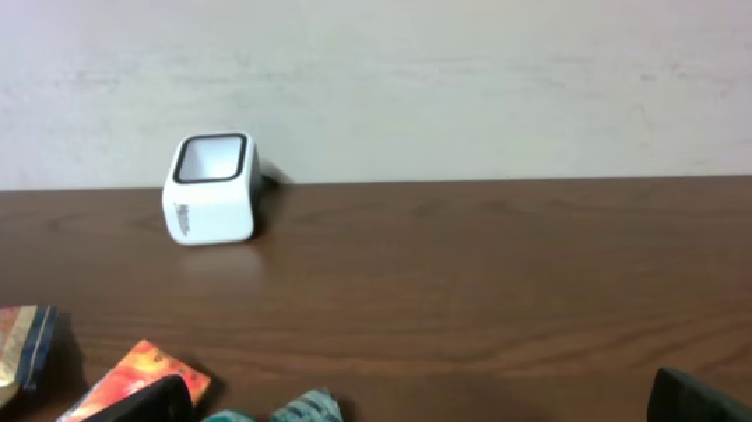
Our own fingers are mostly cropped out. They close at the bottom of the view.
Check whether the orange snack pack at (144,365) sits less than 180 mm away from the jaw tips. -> no
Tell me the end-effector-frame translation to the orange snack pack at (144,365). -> left: 163 mm, down: 106 mm, forward: 146 mm
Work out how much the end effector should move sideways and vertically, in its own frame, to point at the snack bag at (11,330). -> left: 279 mm, down: 109 mm
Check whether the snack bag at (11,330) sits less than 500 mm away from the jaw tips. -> yes
